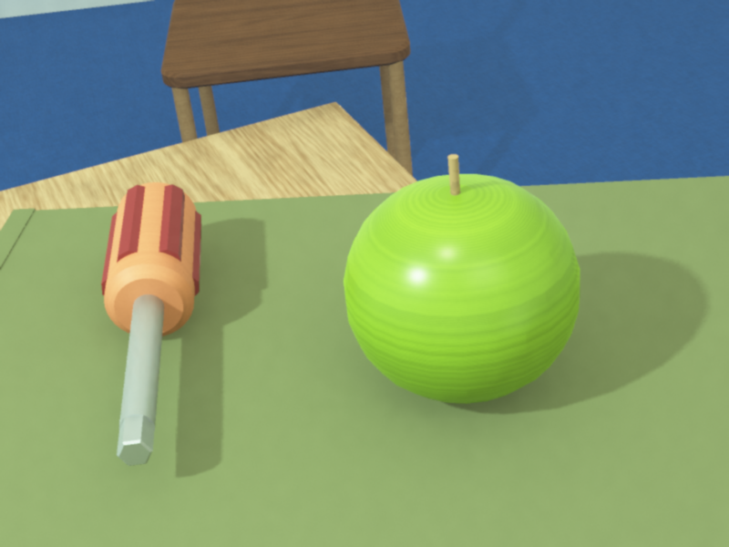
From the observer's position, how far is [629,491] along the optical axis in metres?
0.292

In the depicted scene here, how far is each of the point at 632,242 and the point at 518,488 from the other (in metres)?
0.116

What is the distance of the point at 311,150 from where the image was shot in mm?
1139

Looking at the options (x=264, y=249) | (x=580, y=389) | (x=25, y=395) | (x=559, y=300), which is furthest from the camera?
(x=264, y=249)

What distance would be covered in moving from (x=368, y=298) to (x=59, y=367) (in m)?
0.106

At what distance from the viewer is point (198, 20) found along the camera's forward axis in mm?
2335

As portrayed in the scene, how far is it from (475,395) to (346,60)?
73.54 inches

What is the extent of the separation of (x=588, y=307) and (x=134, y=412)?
0.134 meters

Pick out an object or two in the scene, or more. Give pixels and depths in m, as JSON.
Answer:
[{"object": "screwdriver", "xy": [149, 296], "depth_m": 0.350}]

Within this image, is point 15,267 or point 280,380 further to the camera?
point 15,267

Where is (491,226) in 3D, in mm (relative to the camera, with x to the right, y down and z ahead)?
(31, -11, 296)

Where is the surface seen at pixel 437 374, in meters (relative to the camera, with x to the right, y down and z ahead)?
(0.018, 0.025, 0.300)

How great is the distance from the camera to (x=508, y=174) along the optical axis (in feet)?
8.742

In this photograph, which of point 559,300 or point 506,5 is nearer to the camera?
point 559,300

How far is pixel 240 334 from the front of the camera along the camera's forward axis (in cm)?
36.2

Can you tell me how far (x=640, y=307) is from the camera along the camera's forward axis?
13.93 inches

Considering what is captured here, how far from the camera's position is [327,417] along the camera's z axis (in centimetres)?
32.6

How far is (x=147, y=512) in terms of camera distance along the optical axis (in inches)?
11.88
